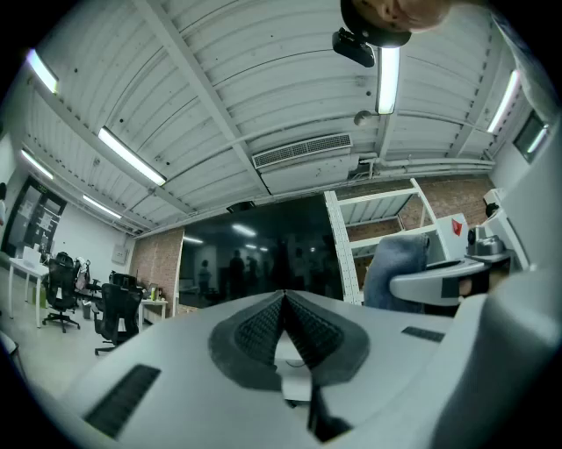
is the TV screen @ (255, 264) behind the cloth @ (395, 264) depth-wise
Yes
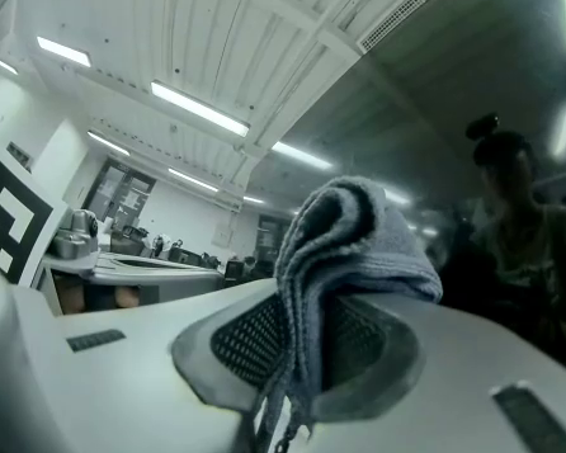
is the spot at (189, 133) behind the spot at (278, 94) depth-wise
Yes
